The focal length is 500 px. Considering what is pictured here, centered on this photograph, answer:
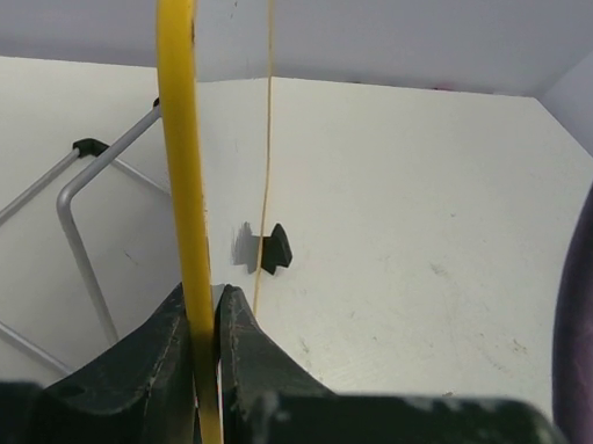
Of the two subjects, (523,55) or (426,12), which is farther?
(523,55)

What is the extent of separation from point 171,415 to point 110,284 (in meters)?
0.23

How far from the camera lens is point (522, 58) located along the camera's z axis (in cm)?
85.9

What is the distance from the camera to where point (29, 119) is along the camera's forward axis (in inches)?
13.15

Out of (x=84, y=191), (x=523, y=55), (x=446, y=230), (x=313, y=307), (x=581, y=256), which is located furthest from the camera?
(x=523, y=55)

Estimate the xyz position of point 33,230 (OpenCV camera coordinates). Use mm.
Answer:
(-159, 5, 285)

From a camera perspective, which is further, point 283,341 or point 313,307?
point 313,307

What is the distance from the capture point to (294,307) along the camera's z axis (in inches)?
14.27

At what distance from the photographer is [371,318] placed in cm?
39.9

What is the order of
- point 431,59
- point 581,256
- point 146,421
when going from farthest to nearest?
point 431,59
point 581,256
point 146,421

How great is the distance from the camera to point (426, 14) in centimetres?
62.4

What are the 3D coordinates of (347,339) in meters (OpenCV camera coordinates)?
(0.036, 0.086, 0.372)

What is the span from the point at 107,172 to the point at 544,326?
17.36 inches

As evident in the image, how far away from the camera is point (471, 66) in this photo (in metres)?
0.80

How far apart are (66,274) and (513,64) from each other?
31.53 inches

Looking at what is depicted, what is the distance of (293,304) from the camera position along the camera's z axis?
1.190 ft

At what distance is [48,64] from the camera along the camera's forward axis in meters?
0.38

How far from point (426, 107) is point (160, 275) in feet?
1.67

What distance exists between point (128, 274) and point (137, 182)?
8.0 centimetres

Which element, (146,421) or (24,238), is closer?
(146,421)

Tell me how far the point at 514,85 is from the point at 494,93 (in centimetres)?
4.5

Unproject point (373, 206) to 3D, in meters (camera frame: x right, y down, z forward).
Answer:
(0.071, -0.014, 0.495)

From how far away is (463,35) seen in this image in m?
0.71
